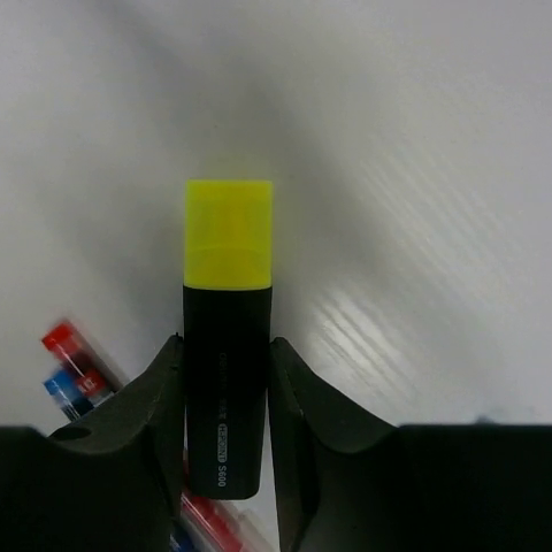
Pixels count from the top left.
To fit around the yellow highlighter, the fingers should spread 2.5 cm.
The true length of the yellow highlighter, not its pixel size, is 10.0 cm.
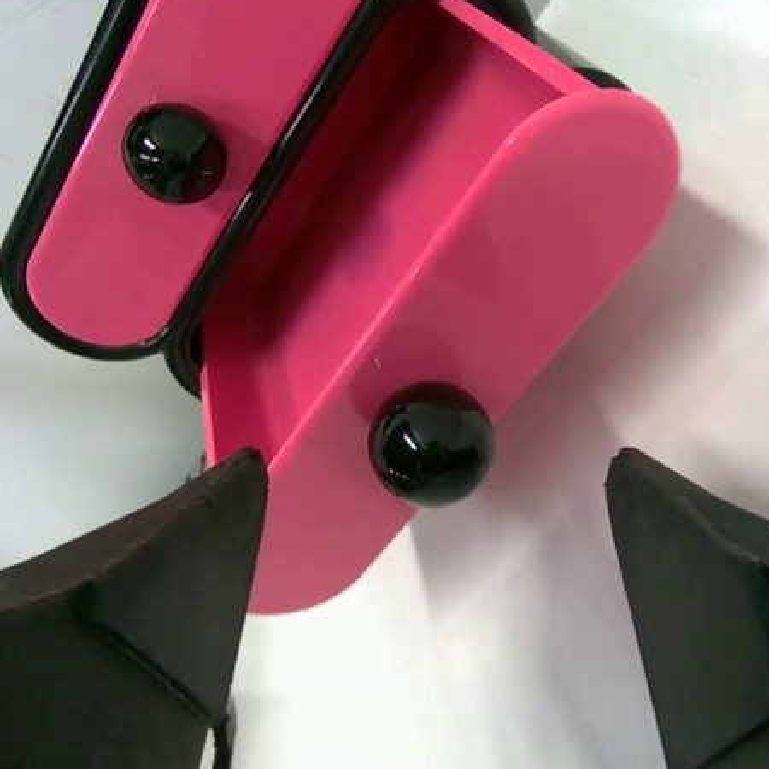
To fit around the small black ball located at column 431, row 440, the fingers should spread 2.9 cm.
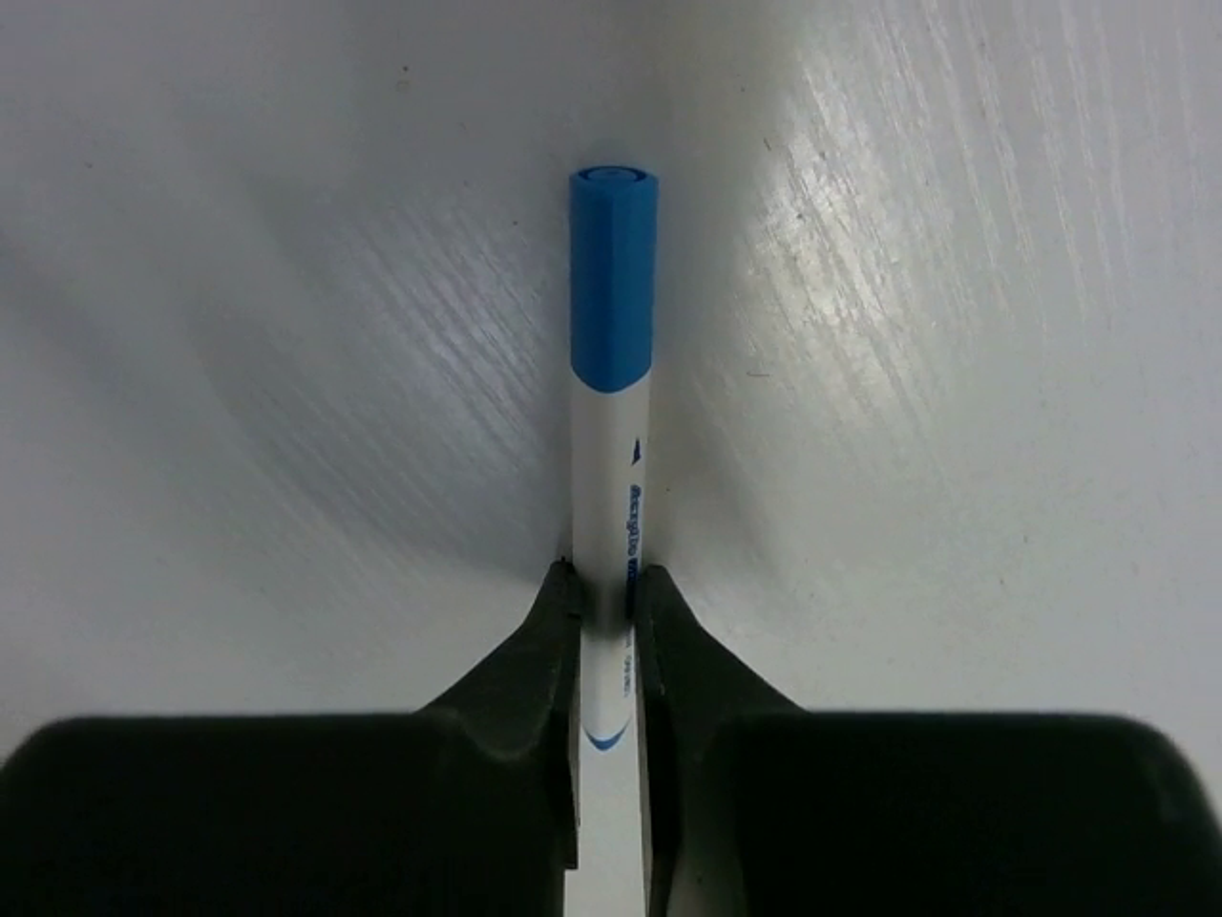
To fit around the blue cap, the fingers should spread 1.2 cm.
